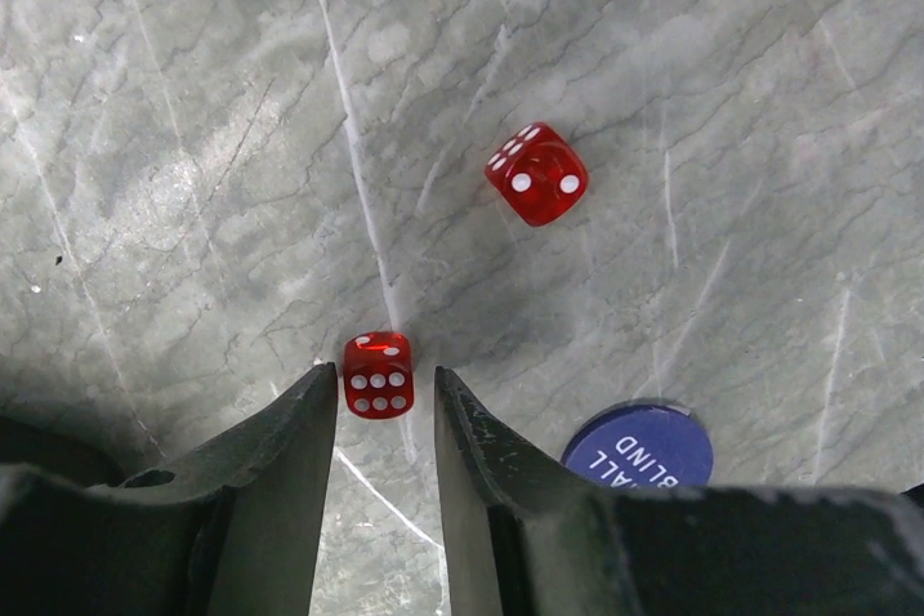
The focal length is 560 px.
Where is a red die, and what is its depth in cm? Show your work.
Location: (535, 170)
Opposite edges: (509, 141), (569, 209)
Size in the image = √((569 - 509)² + (209 - 141)²) = 91 px
True size ≈ 2.0 cm
Depth = focal length · true size / size in the image = 560 · 2.0 / 91 = 12.3 cm
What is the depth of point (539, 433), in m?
0.170
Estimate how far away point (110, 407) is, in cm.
16.0
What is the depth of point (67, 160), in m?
0.132
